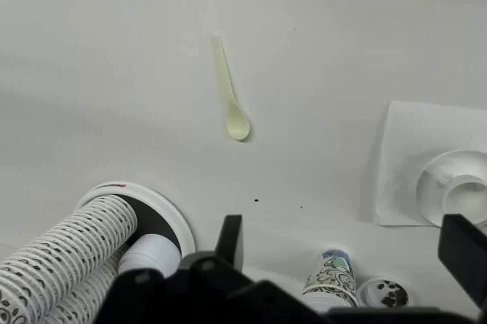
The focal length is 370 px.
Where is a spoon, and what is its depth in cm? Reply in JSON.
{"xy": [238, 127], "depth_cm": 54.5}
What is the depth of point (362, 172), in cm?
53.2
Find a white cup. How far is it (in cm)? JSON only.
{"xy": [154, 252], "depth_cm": 59.9}
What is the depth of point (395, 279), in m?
0.595
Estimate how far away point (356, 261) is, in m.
0.598
